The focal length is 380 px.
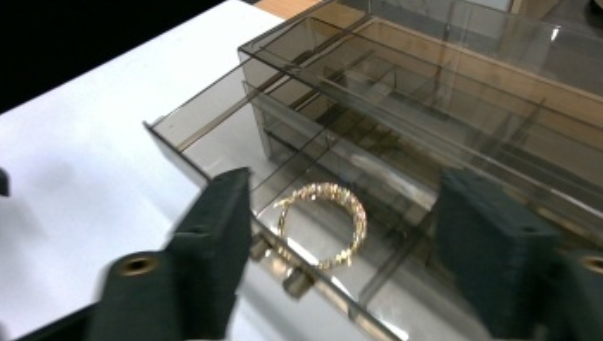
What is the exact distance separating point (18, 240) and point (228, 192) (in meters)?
0.29

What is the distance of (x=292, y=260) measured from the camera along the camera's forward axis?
0.507 ft

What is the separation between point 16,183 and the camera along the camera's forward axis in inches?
12.97

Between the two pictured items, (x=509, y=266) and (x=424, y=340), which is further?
(x=424, y=340)

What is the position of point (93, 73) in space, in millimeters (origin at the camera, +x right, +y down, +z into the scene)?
(-238, -112, 434)

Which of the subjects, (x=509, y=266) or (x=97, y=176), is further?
(x=97, y=176)

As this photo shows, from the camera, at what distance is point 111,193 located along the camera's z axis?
310 millimetres

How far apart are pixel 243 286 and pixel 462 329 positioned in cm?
13.4

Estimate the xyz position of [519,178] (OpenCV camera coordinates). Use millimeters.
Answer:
(86, 3, 144)

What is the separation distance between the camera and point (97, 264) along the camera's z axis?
267 millimetres

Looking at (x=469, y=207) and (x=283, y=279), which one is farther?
(x=283, y=279)

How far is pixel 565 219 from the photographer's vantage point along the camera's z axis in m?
0.14

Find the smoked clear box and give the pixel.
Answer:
(464, 111)

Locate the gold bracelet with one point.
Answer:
[324,224]

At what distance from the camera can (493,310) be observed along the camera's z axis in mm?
75

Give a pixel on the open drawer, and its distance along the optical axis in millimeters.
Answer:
(231, 140), 258 millimeters

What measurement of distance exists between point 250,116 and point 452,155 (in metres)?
0.14

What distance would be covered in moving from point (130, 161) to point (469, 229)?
0.31 meters

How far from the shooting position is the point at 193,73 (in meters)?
0.41

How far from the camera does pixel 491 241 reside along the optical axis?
7.5 centimetres
